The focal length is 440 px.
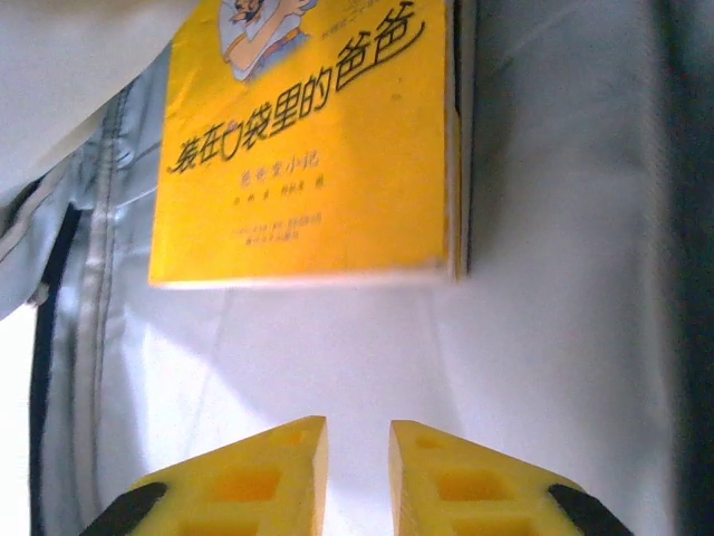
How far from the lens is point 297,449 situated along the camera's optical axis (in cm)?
7.5

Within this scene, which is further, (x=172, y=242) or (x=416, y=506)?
(x=172, y=242)

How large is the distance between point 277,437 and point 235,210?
0.09m

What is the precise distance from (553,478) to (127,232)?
24.4cm

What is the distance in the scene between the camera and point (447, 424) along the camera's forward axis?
15.2 centimetres

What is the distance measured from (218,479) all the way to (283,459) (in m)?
0.01

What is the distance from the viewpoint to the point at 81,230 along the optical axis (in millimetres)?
254

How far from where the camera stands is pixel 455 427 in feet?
0.49

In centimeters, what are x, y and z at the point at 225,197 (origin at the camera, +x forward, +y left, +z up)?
(15.7, 4.7, 2.7)

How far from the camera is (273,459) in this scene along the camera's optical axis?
7.2cm

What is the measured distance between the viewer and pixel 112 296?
9.81 inches

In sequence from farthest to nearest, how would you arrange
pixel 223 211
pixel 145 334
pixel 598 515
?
1. pixel 145 334
2. pixel 223 211
3. pixel 598 515

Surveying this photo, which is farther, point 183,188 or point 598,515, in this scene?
point 183,188

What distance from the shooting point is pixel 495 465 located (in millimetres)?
70

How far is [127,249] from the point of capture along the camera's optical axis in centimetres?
24.4

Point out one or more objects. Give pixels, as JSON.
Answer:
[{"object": "book", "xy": [307, 145]}]

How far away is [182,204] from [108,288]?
0.11m

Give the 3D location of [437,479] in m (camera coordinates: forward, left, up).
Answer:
(0.069, -0.013, -0.033)
